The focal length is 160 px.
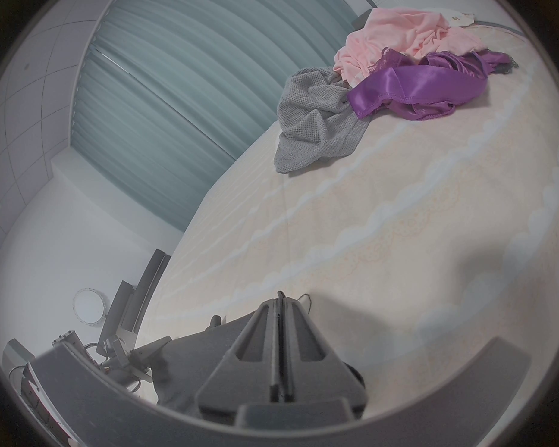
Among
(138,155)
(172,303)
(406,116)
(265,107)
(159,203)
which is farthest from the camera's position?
(159,203)

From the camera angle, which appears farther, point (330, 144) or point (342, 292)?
point (330, 144)

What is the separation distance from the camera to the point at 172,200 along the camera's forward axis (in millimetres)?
1871

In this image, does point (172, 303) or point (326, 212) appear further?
point (172, 303)

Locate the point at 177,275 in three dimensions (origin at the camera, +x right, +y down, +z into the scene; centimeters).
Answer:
(-35.5, 18.1, 46.8)

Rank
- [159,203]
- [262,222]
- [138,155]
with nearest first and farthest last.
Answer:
[262,222] < [138,155] < [159,203]

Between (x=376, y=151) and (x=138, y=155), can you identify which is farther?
(x=138, y=155)

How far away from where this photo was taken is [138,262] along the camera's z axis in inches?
68.28

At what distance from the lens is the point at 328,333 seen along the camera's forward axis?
0.275 ft

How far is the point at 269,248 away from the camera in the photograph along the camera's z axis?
0.179m

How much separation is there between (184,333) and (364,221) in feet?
1.028

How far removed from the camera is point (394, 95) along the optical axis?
0.109m

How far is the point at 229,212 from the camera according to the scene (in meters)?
0.391

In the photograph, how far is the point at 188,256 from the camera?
46.7 cm

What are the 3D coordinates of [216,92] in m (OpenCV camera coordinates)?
(-0.531, -1.105, 1.016)

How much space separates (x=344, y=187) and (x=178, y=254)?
2.623ft

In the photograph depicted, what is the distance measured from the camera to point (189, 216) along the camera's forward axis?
2.088 metres

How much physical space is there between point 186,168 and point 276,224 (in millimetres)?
1808

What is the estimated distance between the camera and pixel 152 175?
62.23 inches

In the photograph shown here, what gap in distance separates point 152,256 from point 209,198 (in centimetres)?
176.1

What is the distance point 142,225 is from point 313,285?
2669 mm

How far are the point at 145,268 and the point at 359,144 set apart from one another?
8.933 feet

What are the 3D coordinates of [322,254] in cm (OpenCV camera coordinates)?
(3.5, 2.5, 12.3)
